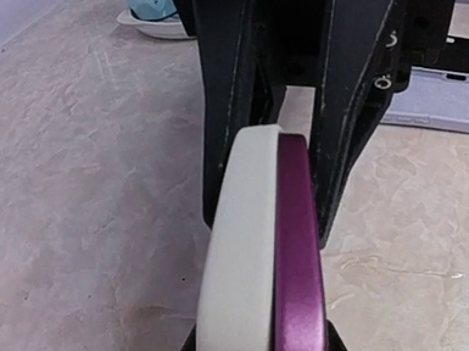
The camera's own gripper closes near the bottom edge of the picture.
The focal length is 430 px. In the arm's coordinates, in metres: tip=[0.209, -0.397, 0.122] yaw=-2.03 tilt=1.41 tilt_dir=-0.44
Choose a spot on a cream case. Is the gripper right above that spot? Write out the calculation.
Cream case: at (236, 284)
Where the gripper would land: (261, 337)
Offset right in the picture ~ 0.000 m
Offset up in the picture ~ -0.010 m (as if seen from straight overhead; perspective puts the point's pixel above the landing spot)
Picture right, in the arm's axes = (cos(yaw), sin(yaw)) = (cos(-2.03), sin(-2.03)) = (-0.443, -0.896)
Picture up, in the arm's axes = (-sin(yaw), cos(yaw)) = (0.896, -0.443)
Move = offset right * picture right + offset up * picture up = 0.000 * (-0.443, -0.896) + (-0.010) * (0.896, -0.443) = (-0.009, 0.004) m
Target = tip + move = (0.209, -0.397) + (-0.009, 0.004) = (0.200, -0.393) m
Distance to move = sqrt((-0.009)**2 + 0.004**2) = 0.010 m
Lined up (within 0.02 m)? 0.010 < 0.02, so yes
